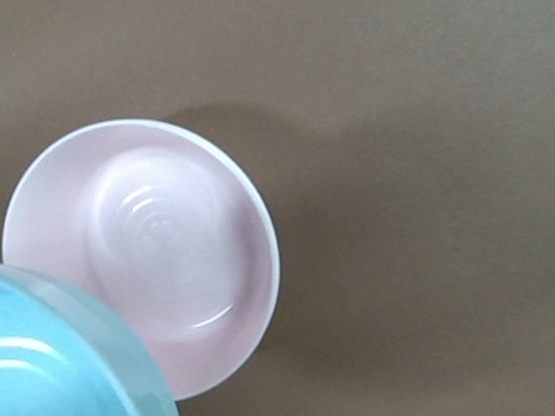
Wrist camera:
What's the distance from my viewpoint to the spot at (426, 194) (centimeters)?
28.9
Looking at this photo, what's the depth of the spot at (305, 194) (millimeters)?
298
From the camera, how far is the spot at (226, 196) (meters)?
0.294
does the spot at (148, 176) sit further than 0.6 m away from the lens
No.
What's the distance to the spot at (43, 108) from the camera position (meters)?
0.313
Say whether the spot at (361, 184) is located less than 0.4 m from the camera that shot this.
Yes.
